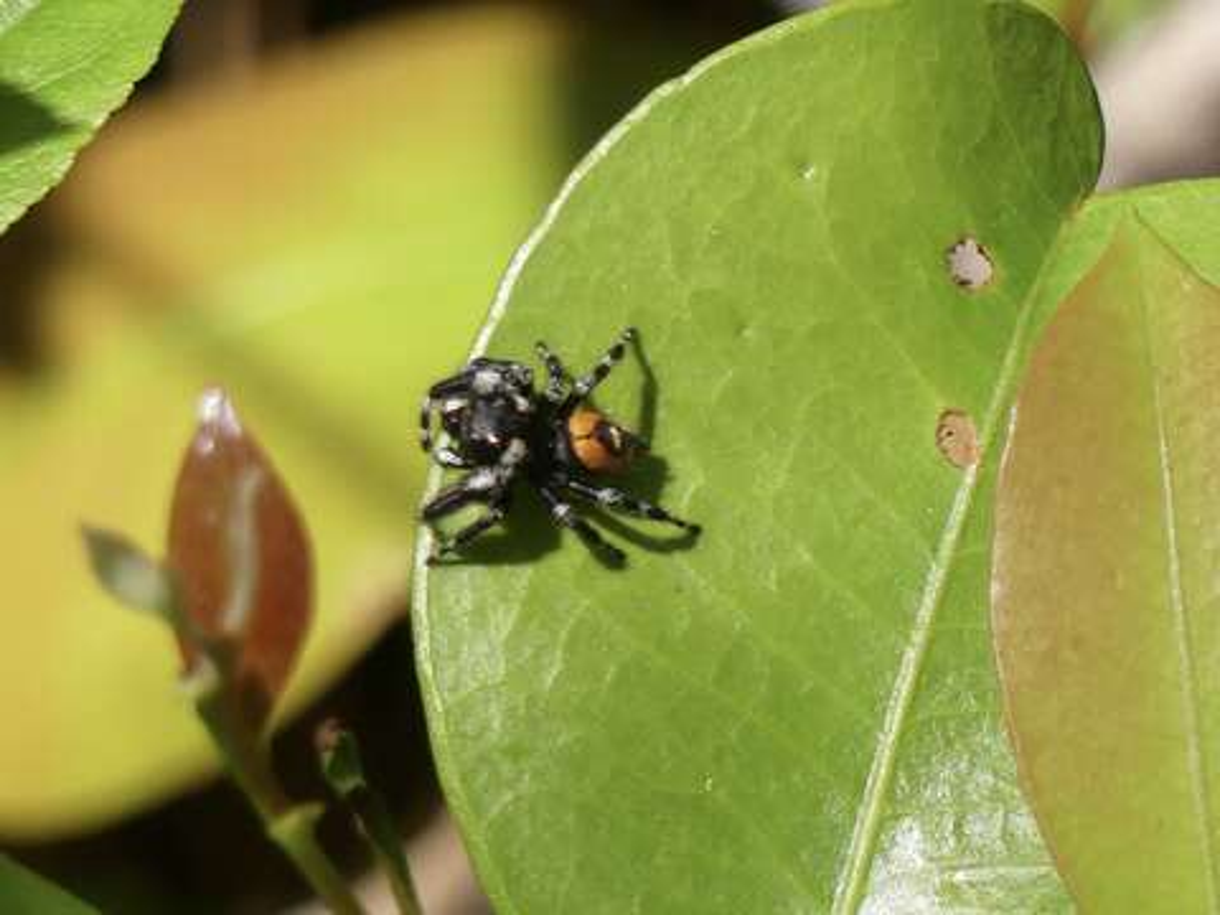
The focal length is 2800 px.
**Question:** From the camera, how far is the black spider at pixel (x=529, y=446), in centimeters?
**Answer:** 9.9 centimeters

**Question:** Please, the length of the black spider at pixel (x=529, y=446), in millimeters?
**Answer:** 10 millimeters

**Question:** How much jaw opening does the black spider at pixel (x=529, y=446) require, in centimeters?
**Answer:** 0.7 centimeters

